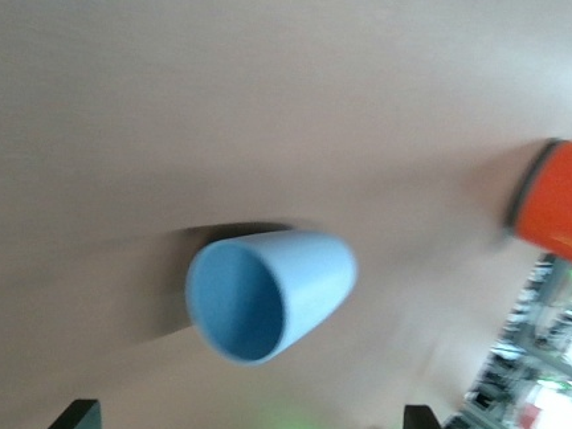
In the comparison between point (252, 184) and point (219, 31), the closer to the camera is point (219, 31).
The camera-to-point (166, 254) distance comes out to 297 millimetres.
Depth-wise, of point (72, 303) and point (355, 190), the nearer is point (72, 303).
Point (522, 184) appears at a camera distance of 833 millimetres.
